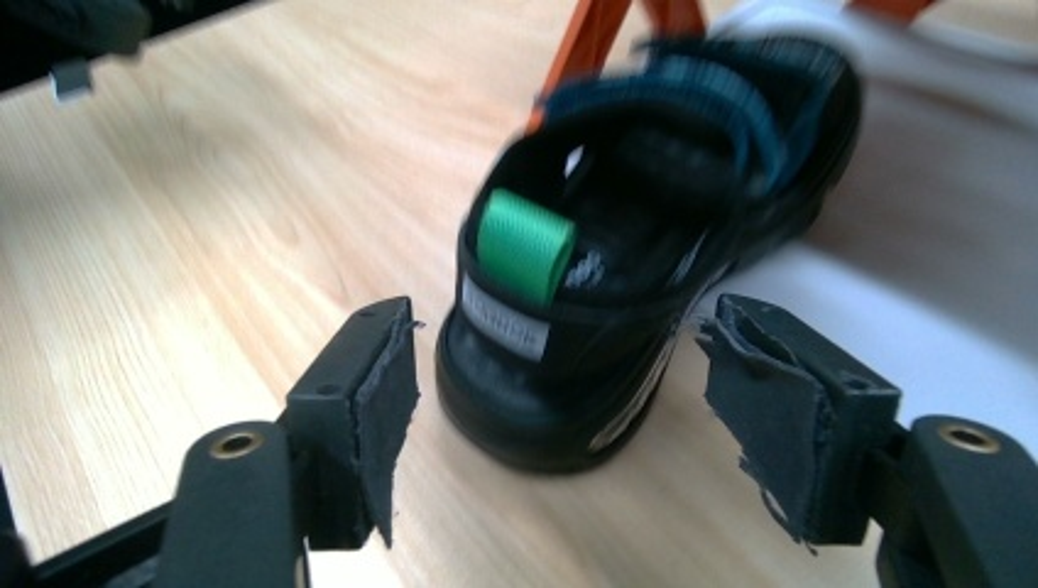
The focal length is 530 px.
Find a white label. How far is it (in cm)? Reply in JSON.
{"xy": [517, 331], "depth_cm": 14.5}
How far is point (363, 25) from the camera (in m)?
0.382
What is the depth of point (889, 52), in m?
0.293
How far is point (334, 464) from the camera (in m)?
0.069
